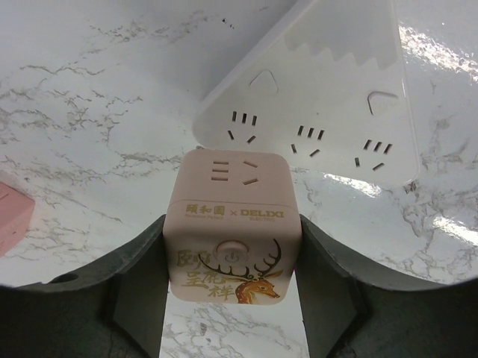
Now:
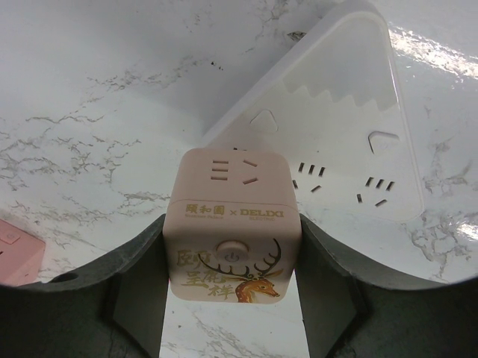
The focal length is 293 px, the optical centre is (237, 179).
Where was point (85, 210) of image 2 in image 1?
[79, 169]
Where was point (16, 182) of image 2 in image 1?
[6, 135]
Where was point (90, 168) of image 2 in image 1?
[87, 125]
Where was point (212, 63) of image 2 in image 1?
[223, 20]
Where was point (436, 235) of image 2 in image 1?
[426, 211]
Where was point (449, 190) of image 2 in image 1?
[444, 168]
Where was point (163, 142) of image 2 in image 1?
[166, 102]
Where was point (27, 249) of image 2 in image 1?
[15, 206]
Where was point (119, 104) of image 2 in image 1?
[122, 58]
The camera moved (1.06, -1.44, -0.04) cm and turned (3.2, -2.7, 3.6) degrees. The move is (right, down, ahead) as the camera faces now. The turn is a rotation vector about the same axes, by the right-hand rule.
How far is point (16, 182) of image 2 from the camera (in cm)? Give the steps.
In image 1: (6, 135)
Lens distortion: small
Without the rotation = (6, 135) rotated by (-3.2, 2.7, -3.6) degrees = (27, 166)
Shift in y = 166 − 182 = -16 px
Pixels from centre = 166 − 179 = -13 px
Depth = (focal length × move down − pixels from centre × move ahead) / shift = (293 × (-1.44) − (-13) × (-0.04)) / (-16) = (-421.92 − 0.52) / (-16) = -422.44 / (-16) = 26.4 cm
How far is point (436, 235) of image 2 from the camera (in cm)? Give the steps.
In image 1: (426, 211)
Lens distortion: small
Without the rotation = (426, 211) rotated by (-3.2, 2.7, -3.6) degrees = (450, 216)
Shift in y = 216 − 235 = -19 px
Pixels from centre = 216 − 179 = 37 px
Depth = (focal length × move down − pixels from centre × move ahead) / shift = (293 × (-1.44) − 37 × (-0.04)) / (-19) = (-421.92 − (-1.48)) / (-19) = -420.44 / (-19) = 22.1 cm
